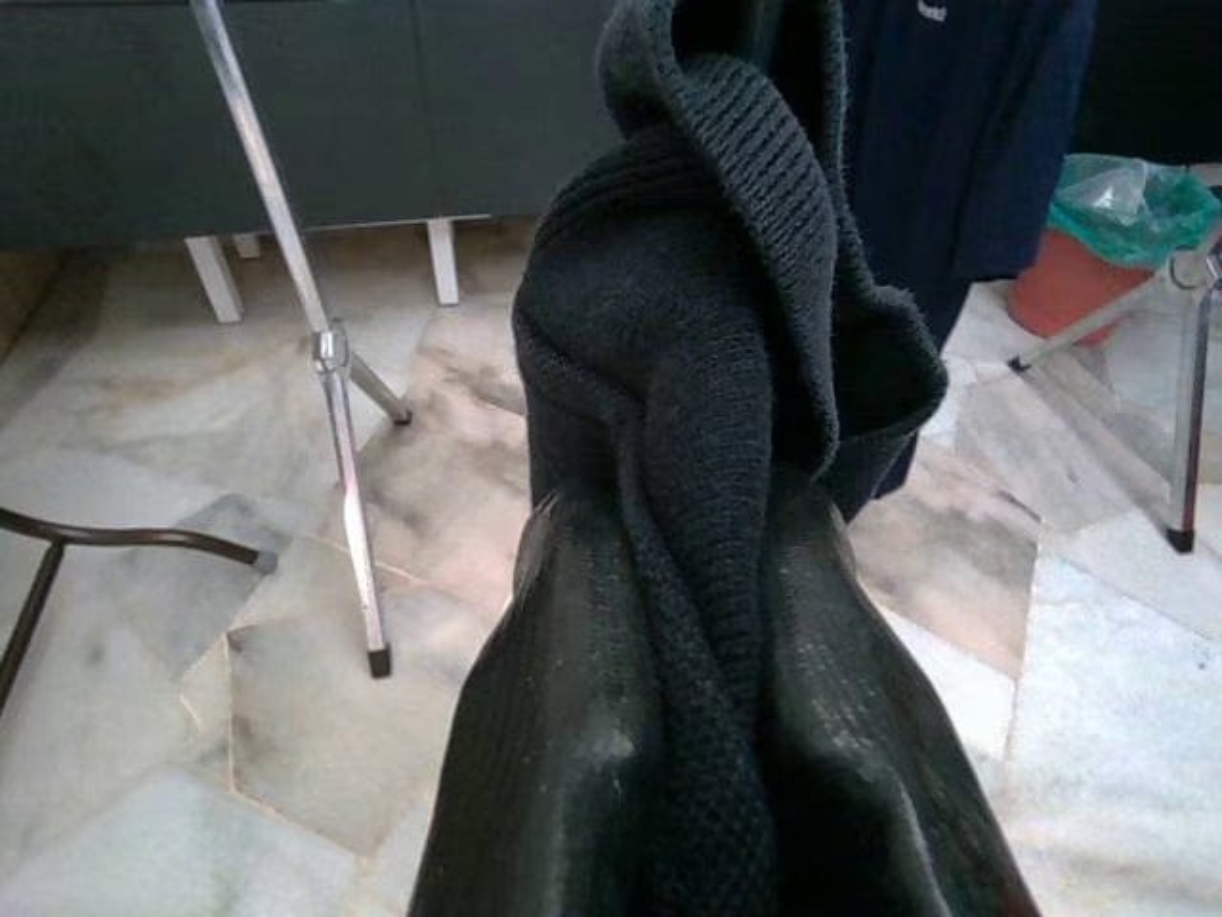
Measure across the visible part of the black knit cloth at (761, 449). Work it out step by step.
Physical size ~ 5.1 cm
Edges: (530, 475), (912, 433)
Apparent size = sqrt((912 - 530)**2 + (475 - 433)**2) = 384 px
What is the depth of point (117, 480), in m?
1.08
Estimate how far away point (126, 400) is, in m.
1.21
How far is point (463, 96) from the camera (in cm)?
110.6
